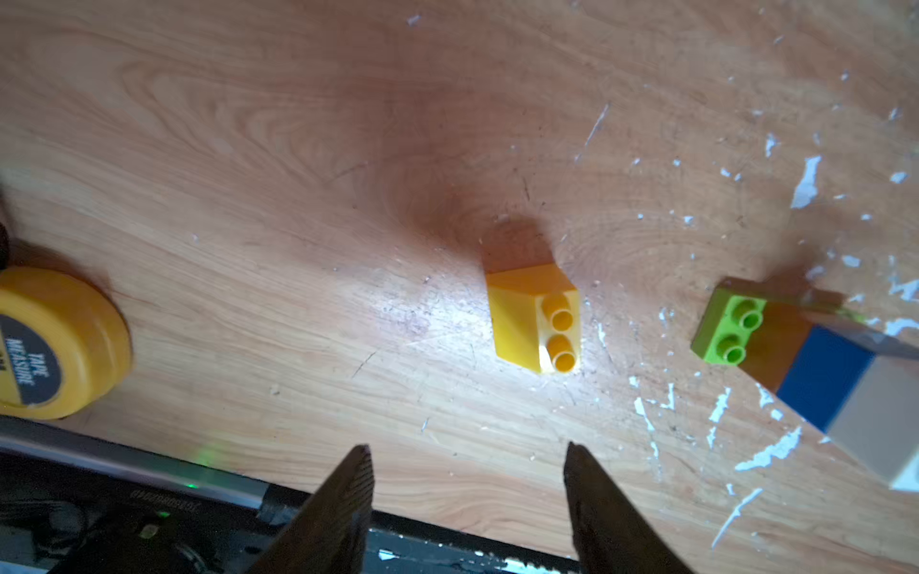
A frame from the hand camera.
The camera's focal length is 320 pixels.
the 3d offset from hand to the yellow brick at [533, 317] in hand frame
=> Right 2.5 cm, up 2.5 cm, forward 3.3 cm.
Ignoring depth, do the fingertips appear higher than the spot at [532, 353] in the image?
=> No.
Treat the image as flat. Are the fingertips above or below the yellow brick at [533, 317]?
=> Below.
